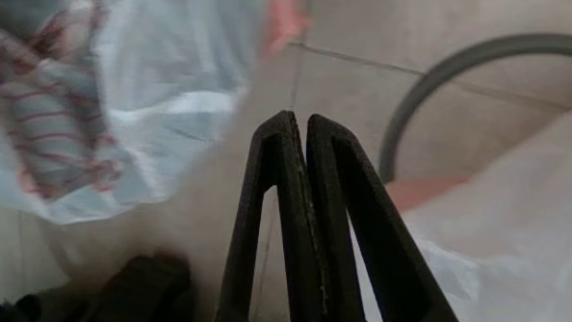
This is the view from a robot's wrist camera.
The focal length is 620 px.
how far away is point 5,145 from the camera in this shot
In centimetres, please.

33.5 centimetres from the camera.

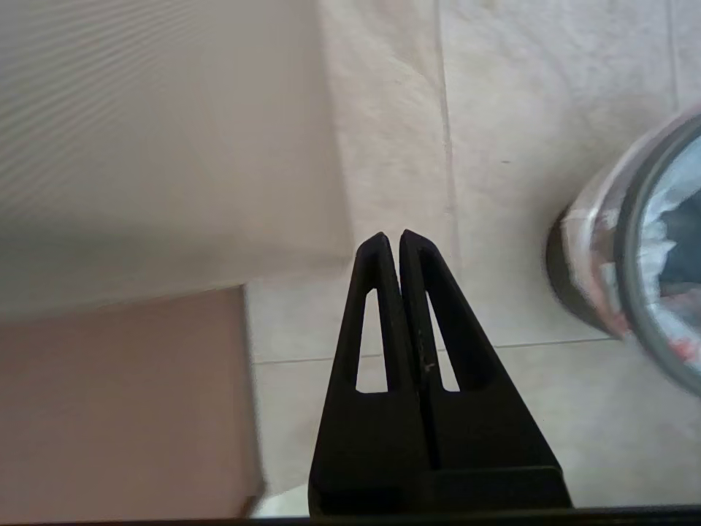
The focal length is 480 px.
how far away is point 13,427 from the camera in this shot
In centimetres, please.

27.1 centimetres from the camera.

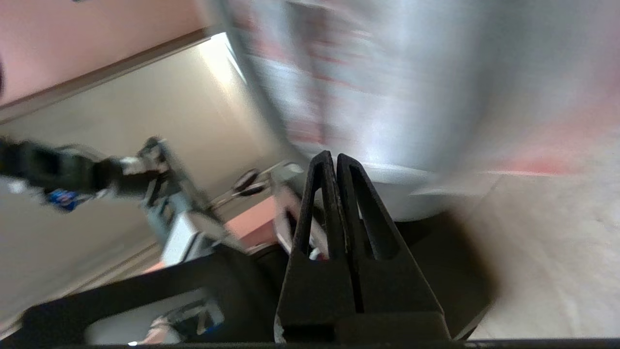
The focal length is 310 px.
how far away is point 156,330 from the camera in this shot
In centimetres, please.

38.4 centimetres from the camera.

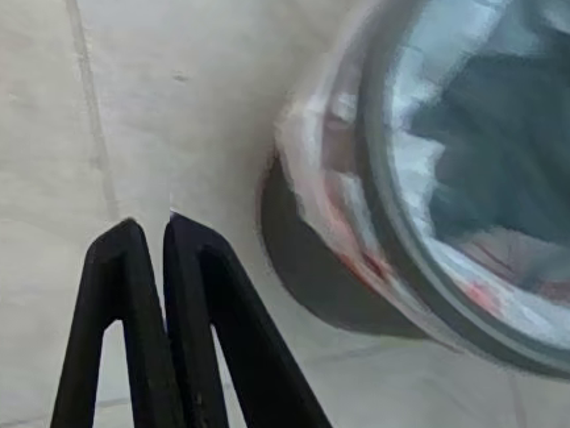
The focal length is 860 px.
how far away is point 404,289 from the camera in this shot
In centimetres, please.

45.7 centimetres from the camera.

